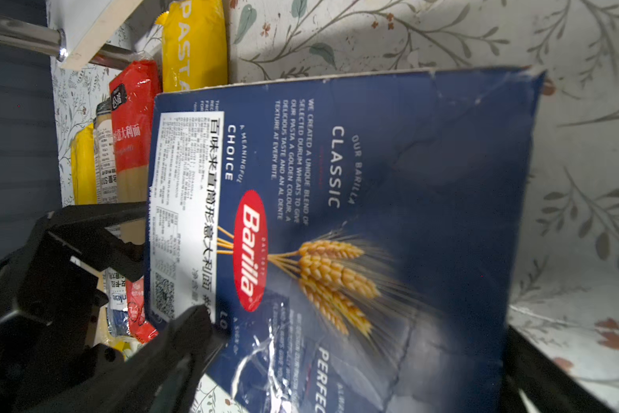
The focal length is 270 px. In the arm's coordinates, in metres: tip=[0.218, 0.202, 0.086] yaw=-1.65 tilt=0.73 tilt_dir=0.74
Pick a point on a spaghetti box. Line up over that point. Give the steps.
Spaghetti box: pixel (336, 194)
Spot straight below the gripper: (336, 321)
Gap right in the image ≈ 0.001 m
Gap up in the image ≈ 0.042 m
Image right, in the arm's axes = (cos(yaw), sin(yaw)) = (cos(-1.65), sin(-1.65)) = (-0.079, -0.997)
Image up, in the arm's axes = (-sin(yaw), cos(yaw)) = (0.997, -0.079)
Move = gap right × image right + gap up × image up = 0.001 × (-0.079, -0.997) + 0.042 × (0.997, -0.079) = (0.042, -0.004) m
New position = tip + move = (0.218, 0.202) + (0.042, -0.004) = (0.260, 0.198) m
Distance to move = √(0.042² + (-0.004)²) = 0.042 m
Lined up before the move (within 0.02 m)? 0.042 ≥ 0.02, so no
